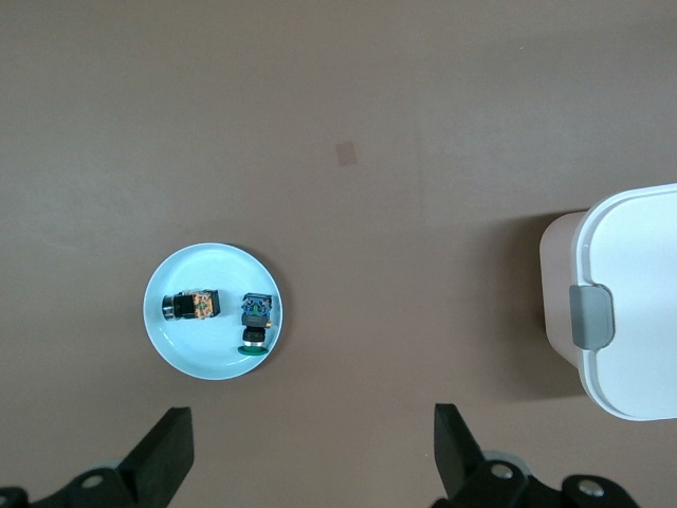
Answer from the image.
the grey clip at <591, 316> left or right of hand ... right
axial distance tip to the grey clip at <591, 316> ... 24cm
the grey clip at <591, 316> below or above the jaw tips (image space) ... above
